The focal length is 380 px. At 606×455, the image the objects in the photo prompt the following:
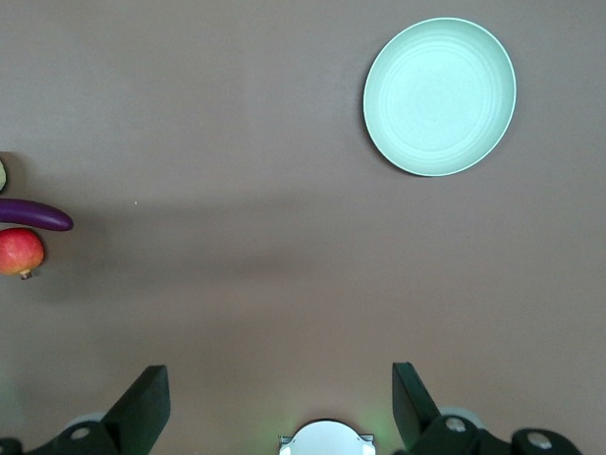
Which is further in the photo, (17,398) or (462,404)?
(17,398)

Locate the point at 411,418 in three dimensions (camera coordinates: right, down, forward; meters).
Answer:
(0.035, 0.062, 0.121)

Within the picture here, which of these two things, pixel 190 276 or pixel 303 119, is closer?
pixel 303 119

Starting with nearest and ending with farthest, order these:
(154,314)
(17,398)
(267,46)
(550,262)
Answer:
(267,46) → (550,262) → (154,314) → (17,398)

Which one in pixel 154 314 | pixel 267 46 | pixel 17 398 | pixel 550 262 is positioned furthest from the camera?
pixel 17 398

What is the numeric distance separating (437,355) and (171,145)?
586 mm

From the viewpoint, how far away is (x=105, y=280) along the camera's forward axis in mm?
679

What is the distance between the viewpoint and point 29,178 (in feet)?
2.106

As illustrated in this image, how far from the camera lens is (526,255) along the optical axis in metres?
0.628

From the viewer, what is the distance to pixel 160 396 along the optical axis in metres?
0.141

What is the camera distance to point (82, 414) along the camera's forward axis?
749 millimetres

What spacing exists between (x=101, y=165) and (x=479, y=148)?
607mm

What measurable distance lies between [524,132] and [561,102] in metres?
0.065

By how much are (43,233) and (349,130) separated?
1.824ft

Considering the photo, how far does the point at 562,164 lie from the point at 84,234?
79.9 centimetres

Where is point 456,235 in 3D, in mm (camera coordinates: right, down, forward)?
(254, 13, 626)

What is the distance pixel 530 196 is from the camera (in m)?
0.605

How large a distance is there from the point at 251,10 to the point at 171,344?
1.907 feet

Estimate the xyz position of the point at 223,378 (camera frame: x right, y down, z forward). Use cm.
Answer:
(-15.0, 28.6, 71.3)

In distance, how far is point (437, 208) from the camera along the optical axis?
0.618 meters

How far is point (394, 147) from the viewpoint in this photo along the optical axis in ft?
1.938

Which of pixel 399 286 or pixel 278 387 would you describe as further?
pixel 278 387

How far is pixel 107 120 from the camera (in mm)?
613
